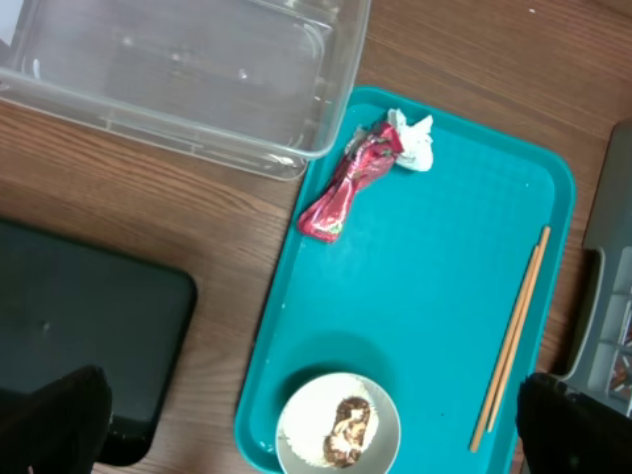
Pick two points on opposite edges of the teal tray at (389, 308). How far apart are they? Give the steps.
Real span ≈ 30.3 cm
Edge pixels: (279, 268), (540, 339)
Span in the image = √((540 − 279)² + (339 − 268)²) = 270 px
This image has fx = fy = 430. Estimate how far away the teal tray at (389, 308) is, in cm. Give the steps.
Depth = focal length × real span / span in the image = 430 × 30.3 / 270 = 48.3 cm
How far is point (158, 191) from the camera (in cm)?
43.3
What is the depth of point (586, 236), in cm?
50.6
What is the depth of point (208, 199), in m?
0.441
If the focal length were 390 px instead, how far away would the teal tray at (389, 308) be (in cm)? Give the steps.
Depth = focal length × real span / span in the image = 390 × 30.3 / 270 = 43.8 cm
